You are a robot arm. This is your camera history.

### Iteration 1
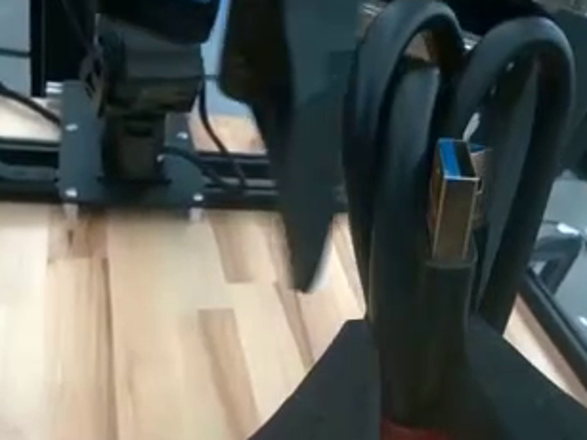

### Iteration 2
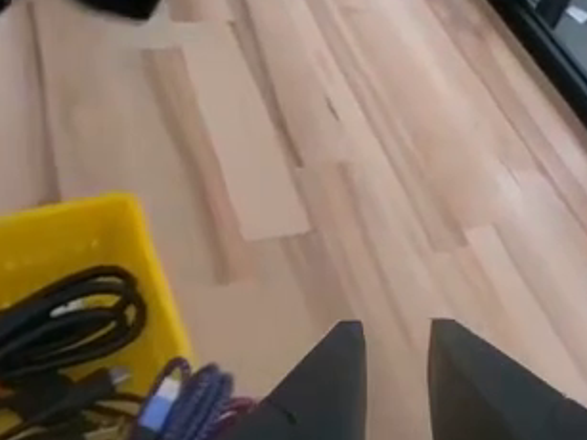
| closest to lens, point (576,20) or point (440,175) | Point (440,175) |
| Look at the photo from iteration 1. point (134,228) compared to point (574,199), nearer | Point (134,228) |
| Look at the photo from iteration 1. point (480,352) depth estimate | 8.6cm |
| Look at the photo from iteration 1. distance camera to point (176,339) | 46.7cm |
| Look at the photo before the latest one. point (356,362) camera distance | 8.4cm |
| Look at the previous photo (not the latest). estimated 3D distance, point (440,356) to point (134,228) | 49.6cm |
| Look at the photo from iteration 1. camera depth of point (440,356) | 8.8cm |
